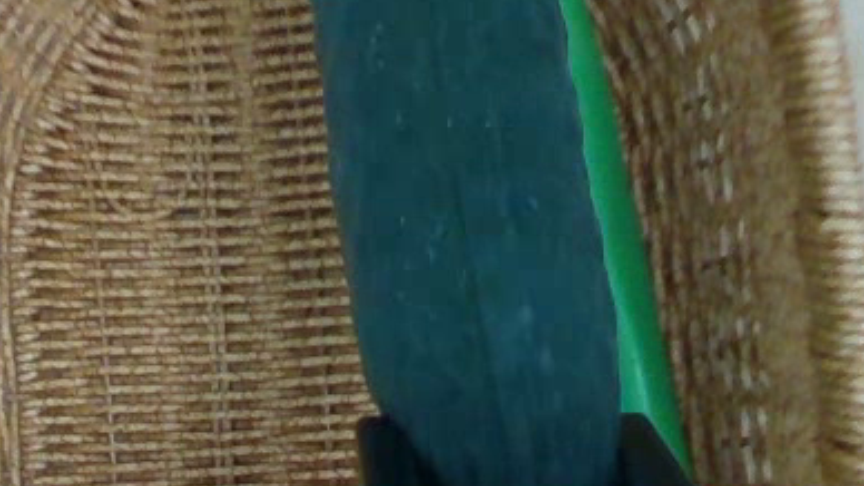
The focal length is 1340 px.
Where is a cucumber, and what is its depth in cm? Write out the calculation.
Position in the image: (464, 208)
Edges: (346, 266), (598, 225)
Apparent span = sqrt((598 - 346)^2 + (266 - 225)^2) = 255 px
True span ≈ 3.5 cm
Distance from the camera = focal length * true span / apparent span = 1340 * 3.5 / 255 = 18.4 cm
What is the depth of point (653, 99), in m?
0.306
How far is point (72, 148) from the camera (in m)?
0.359
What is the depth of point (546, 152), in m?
0.179
